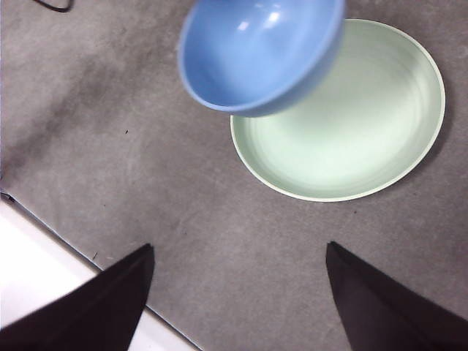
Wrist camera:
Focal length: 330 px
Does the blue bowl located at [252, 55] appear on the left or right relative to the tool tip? Measured against the claw, the blue bowl located at [252, 55] lies right.
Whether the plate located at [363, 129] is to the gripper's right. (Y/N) Y
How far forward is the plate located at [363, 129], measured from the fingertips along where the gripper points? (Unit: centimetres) Counting only the direction the gripper points, the plate located at [363, 129] is ahead of the jaw tips by 21.1 centimetres.
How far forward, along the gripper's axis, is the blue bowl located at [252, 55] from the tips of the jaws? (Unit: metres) The fingertips would come level with the blue bowl located at [252, 55] after a forward move of 0.209 metres.
